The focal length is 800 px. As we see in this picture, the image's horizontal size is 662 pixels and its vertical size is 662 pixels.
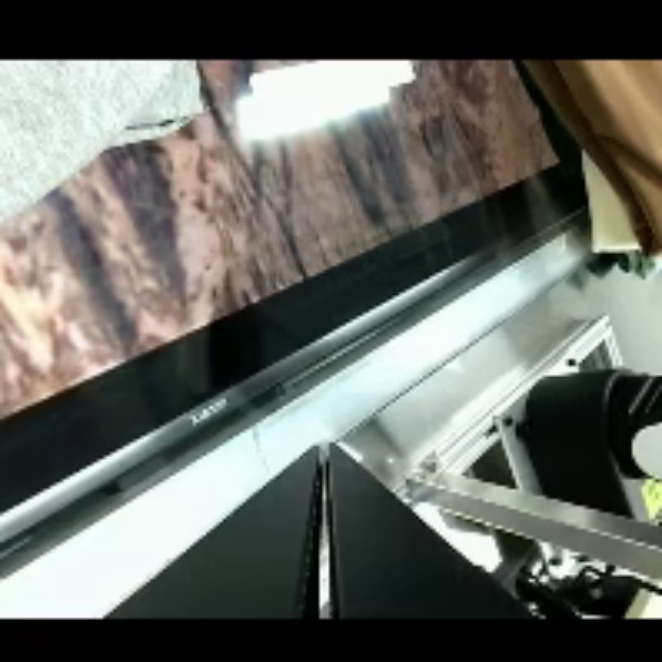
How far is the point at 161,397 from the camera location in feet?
1.47

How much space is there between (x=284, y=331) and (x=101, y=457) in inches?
6.03

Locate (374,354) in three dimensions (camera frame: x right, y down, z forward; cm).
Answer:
(3.0, 1.6, 56.3)

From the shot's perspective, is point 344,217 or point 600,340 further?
point 600,340

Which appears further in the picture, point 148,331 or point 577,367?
point 577,367

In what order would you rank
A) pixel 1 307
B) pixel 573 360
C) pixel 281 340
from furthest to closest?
pixel 573 360
pixel 281 340
pixel 1 307

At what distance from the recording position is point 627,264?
0.85 meters

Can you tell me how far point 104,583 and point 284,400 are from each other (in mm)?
158

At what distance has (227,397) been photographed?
1.574ft

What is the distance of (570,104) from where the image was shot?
0.75m

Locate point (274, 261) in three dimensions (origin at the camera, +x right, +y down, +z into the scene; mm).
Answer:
(-36, -44, 509)

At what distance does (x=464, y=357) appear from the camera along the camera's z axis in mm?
643

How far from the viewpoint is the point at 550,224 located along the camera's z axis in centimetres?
77.8

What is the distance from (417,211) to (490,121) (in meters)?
0.15

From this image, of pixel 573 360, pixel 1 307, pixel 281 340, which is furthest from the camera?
pixel 573 360

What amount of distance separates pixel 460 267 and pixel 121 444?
345 mm

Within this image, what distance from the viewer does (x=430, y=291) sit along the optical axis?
636 mm

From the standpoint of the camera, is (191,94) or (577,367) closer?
(191,94)

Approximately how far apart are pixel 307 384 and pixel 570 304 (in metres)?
0.37

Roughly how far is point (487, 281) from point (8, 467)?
43.3cm

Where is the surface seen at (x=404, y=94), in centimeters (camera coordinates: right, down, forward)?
(5.7, -18.4, 62.7)

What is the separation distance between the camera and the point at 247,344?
49.7cm

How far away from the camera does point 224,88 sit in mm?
497
